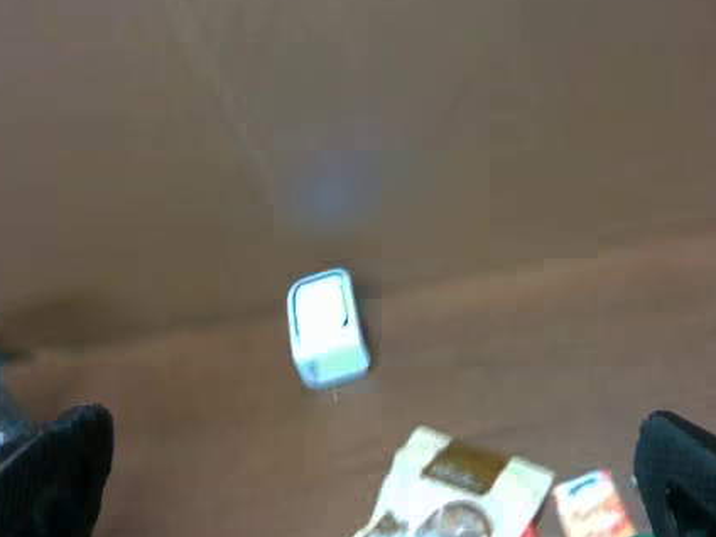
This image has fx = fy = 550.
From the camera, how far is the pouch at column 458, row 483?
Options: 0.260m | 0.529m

0.529m

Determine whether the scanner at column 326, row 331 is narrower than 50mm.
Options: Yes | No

No

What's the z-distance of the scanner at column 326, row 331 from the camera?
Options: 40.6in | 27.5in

27.5in

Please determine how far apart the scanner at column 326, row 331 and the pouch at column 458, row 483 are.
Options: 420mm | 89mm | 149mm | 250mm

250mm

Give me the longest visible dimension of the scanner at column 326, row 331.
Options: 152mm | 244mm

152mm

